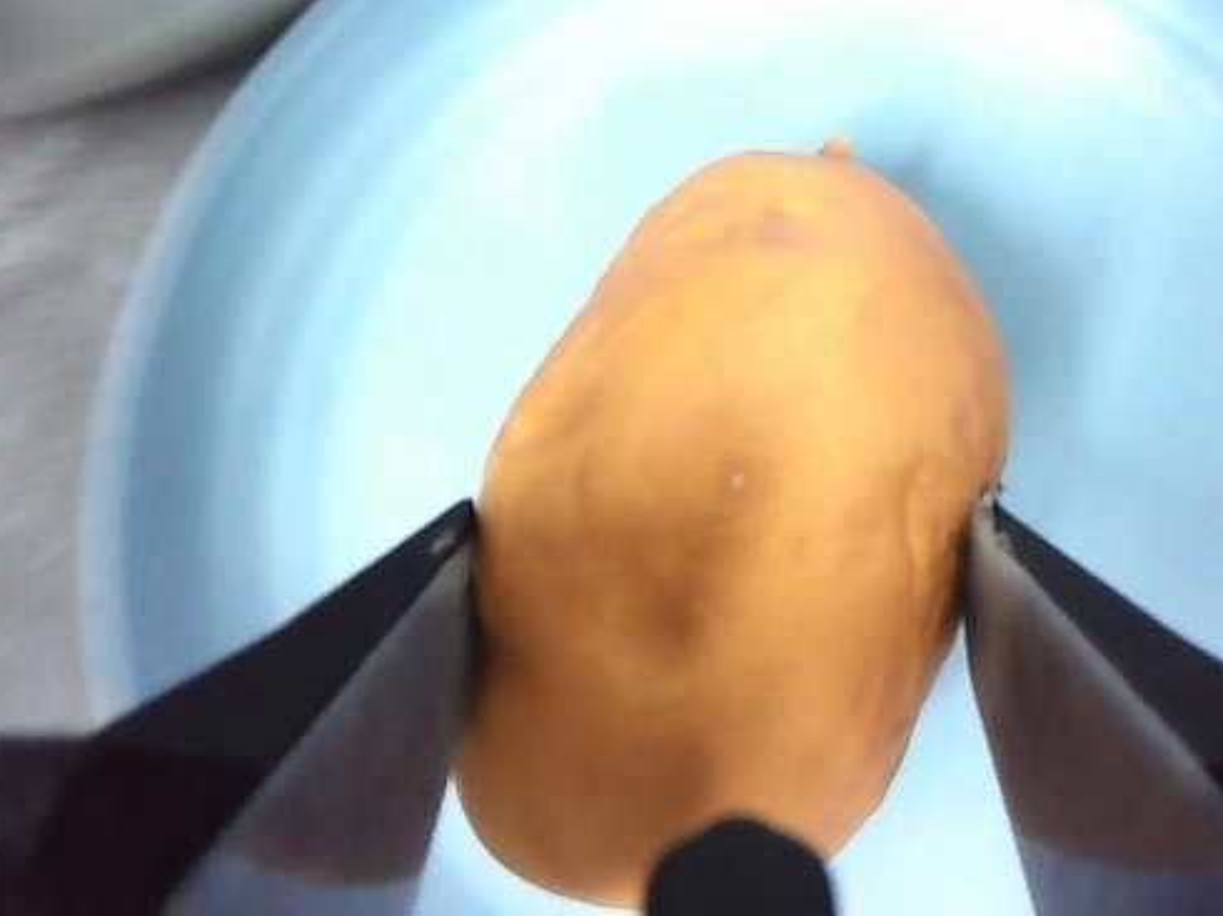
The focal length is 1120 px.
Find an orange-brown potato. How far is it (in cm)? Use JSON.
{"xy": [745, 460], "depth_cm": 10.6}
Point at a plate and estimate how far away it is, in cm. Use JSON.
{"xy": [1221, 210], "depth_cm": 17.1}
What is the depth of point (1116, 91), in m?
0.176
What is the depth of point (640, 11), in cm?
18.7
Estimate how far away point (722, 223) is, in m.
0.124
